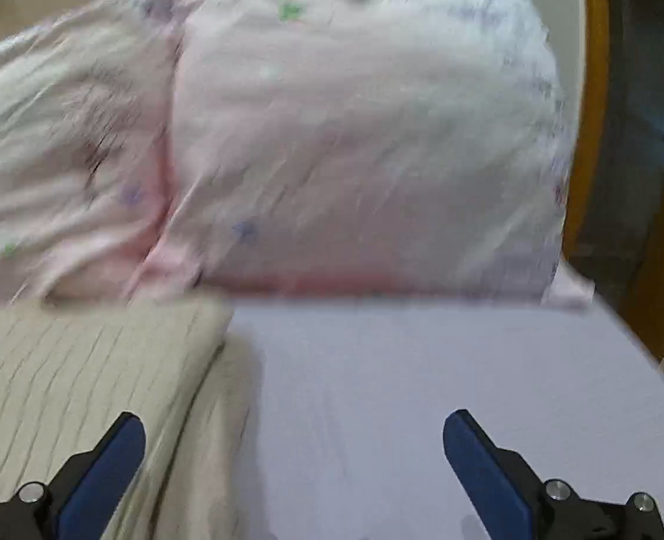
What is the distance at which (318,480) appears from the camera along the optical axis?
0.178m

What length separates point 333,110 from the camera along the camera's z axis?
0.856 ft

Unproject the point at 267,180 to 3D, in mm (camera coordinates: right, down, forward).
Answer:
(-50, -72, 278)

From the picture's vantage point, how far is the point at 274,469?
181mm

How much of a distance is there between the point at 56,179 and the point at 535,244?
0.451 m

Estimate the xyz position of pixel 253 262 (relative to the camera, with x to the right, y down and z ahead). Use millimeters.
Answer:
(-67, -7, 306)

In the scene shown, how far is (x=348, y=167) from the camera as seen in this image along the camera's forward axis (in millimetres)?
273

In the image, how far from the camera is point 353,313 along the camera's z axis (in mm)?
324

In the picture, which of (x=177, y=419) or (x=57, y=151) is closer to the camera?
(x=177, y=419)

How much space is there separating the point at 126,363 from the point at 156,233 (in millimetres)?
168

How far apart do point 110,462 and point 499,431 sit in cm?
23.1

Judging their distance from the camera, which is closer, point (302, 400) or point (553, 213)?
point (302, 400)

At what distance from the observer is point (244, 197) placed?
0.933 ft

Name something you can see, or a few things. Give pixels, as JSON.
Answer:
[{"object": "garment", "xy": [62, 420]}]

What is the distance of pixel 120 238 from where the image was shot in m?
0.288

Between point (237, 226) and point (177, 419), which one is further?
point (237, 226)

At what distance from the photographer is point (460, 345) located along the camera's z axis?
29.2 centimetres

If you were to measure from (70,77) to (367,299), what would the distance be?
367 mm
